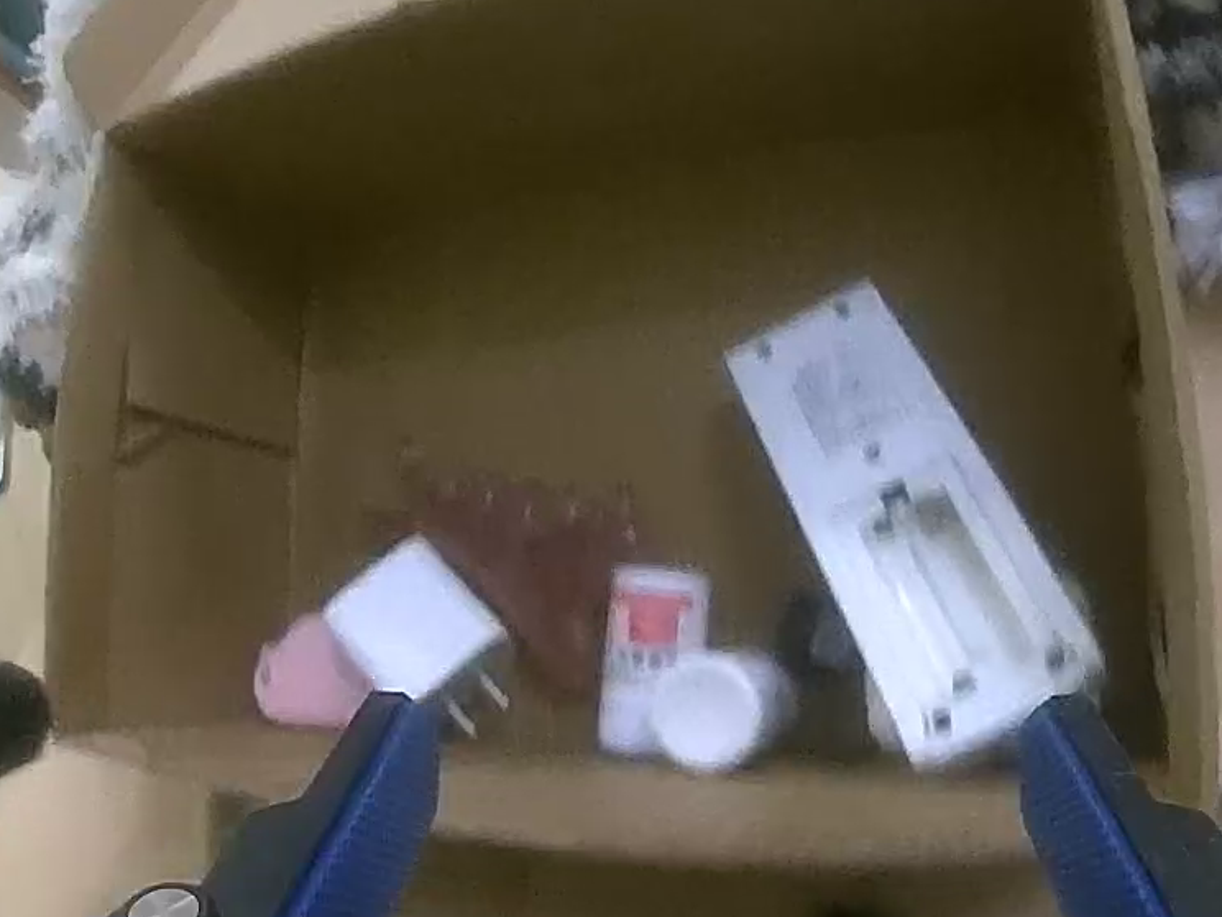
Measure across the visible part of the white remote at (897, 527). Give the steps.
Real size ~ 4.6 cm
Edges: (815, 563), (1003, 482)
Size in the image = sqrt((1003 - 815)**2 + (563 - 482)**2) = 205 px
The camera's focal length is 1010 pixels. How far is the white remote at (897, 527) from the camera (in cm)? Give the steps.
Depth = focal length * real size / size in the image = 1010 * 4.6 / 205 = 22.7 cm
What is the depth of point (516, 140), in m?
0.287
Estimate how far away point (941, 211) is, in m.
0.275
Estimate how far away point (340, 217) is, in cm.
33.1
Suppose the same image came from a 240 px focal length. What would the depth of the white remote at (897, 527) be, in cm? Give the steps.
Depth = focal length * real size / size in the image = 240 * 4.6 / 205 = 5.4 cm
